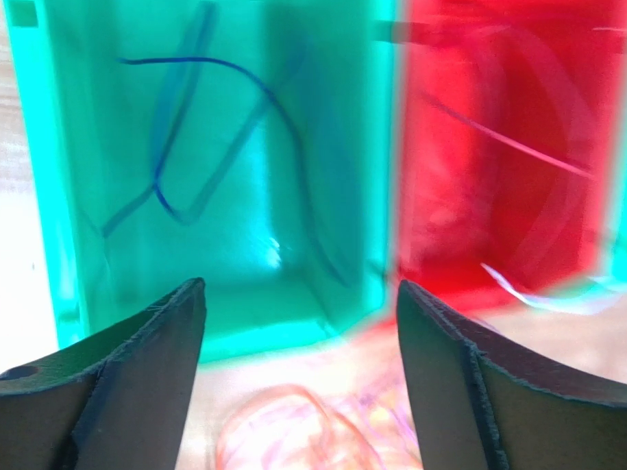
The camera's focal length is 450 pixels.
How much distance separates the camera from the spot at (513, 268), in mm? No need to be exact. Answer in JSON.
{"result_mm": 256}
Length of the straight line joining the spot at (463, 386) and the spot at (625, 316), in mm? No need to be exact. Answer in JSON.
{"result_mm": 372}
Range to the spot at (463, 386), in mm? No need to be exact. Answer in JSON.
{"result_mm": 88}
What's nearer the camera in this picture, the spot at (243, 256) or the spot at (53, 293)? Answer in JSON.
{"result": "spot at (53, 293)"}
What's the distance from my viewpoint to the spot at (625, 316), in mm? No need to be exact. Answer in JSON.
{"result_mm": 376}
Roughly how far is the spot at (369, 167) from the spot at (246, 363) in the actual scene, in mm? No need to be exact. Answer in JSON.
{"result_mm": 147}
